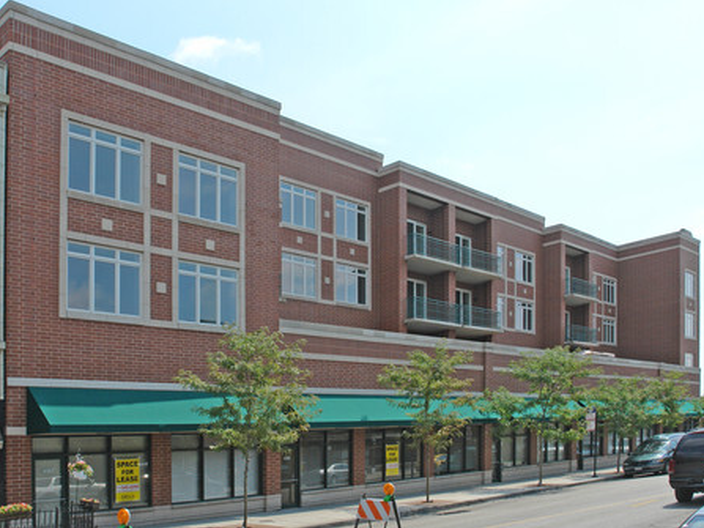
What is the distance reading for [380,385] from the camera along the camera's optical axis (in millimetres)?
28544

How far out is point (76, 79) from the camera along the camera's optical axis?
20.6 meters

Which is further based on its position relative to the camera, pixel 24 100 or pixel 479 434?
pixel 479 434

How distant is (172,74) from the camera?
22811 millimetres

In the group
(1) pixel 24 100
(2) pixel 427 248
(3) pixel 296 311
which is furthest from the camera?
(2) pixel 427 248

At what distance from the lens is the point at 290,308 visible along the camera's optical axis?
105 ft

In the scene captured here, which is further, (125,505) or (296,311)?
(296,311)

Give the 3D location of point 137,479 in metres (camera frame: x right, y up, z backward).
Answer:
(-5.27, -5.30, -20.70)

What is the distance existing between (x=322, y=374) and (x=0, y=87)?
12.8 meters

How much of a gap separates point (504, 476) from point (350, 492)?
34.0 ft

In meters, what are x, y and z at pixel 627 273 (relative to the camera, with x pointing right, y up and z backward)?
(18.25, -0.59, -57.70)

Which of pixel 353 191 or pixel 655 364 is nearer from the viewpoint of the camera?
pixel 353 191

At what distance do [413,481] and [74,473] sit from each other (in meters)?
15.0

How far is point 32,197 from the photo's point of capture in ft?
63.8

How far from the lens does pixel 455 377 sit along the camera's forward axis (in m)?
32.9

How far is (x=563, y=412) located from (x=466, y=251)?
32.5ft

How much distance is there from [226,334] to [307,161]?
459 inches

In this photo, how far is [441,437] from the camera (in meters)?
26.8

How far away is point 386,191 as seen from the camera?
36.5m

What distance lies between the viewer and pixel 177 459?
71.4 feet

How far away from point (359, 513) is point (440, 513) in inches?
394

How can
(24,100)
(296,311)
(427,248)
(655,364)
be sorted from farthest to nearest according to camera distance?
(655,364)
(427,248)
(296,311)
(24,100)

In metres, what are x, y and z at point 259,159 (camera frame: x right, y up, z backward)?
(-2.80, 3.13, -25.28)
